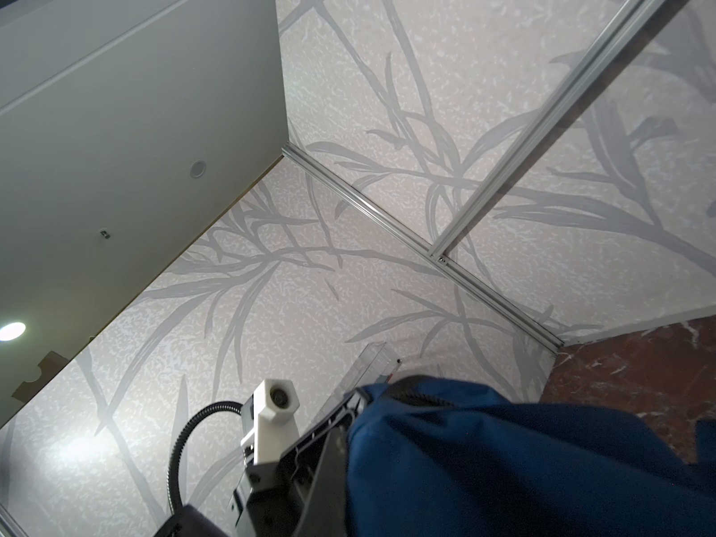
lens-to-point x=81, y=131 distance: 55.4 inches
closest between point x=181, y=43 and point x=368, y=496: point x=368, y=496
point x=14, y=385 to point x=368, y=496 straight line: 115.0 inches
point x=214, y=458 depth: 26.1 inches
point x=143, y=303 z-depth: 29.5 inches
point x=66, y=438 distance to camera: 25.0 inches
